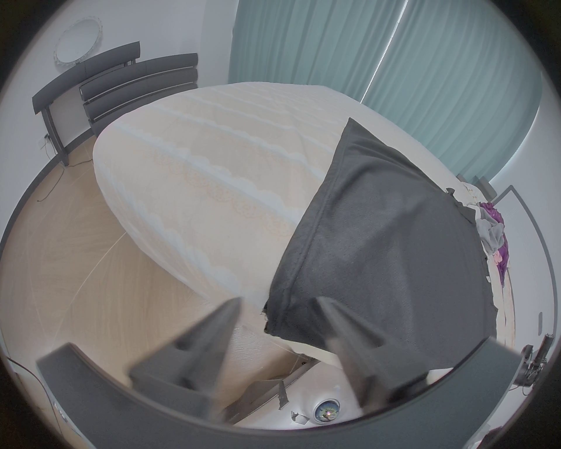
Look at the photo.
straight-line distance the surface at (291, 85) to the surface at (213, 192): 769 millimetres
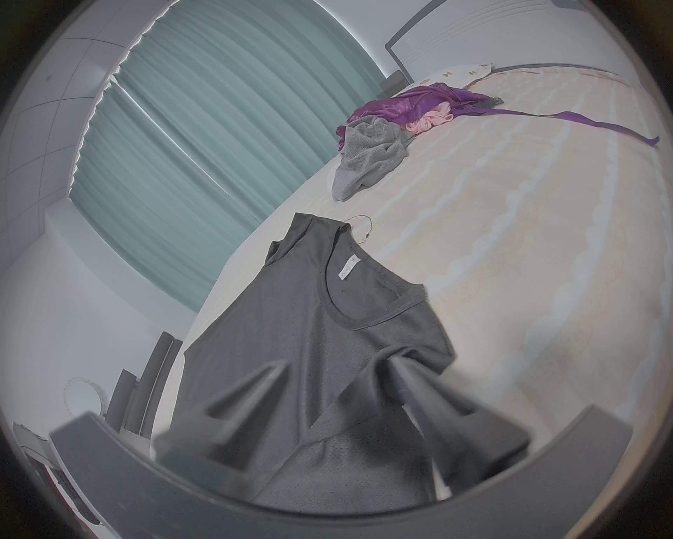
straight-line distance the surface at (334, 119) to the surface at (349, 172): 1348 millimetres
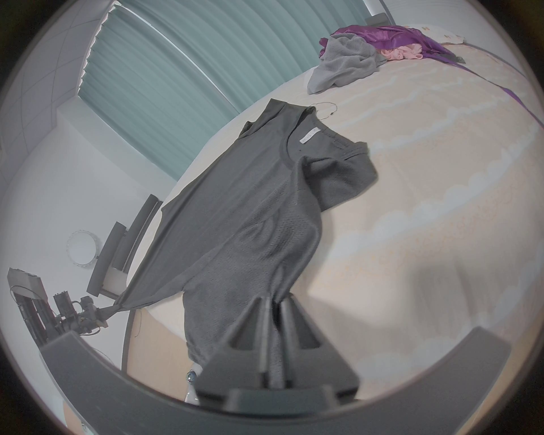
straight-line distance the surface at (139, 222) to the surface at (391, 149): 2494 millimetres
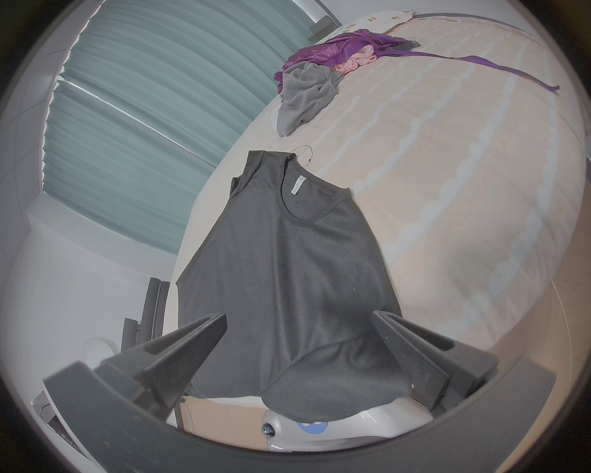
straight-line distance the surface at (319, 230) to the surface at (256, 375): 198 millimetres
